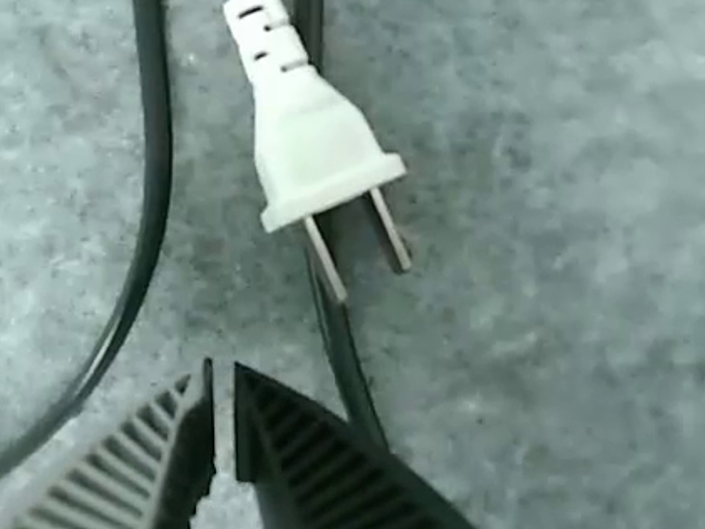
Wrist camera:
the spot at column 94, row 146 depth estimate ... 4.6 inches
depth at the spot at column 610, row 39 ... 4.5 inches
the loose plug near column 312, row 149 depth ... 4.1 inches
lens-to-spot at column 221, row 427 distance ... 4.9 inches
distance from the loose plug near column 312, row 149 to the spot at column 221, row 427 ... 1.9 inches
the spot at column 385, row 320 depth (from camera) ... 4.7 inches
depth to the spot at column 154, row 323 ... 4.8 inches
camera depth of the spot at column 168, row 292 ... 4.7 inches
